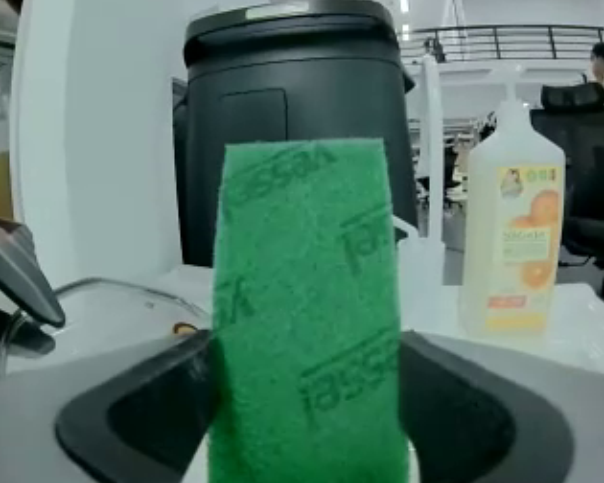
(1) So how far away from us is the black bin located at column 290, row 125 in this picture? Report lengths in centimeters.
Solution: 55 cm
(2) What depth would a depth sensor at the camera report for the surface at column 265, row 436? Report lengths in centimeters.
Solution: 7 cm
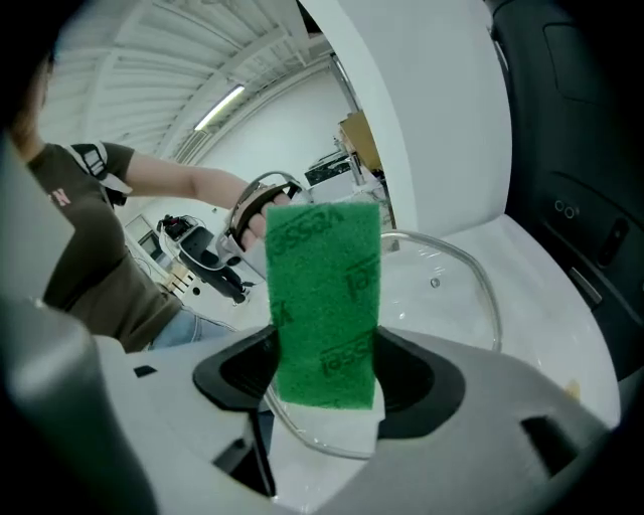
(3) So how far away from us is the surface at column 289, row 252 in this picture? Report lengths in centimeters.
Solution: 6 cm
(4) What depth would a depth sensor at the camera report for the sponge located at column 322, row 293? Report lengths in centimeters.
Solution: 6 cm
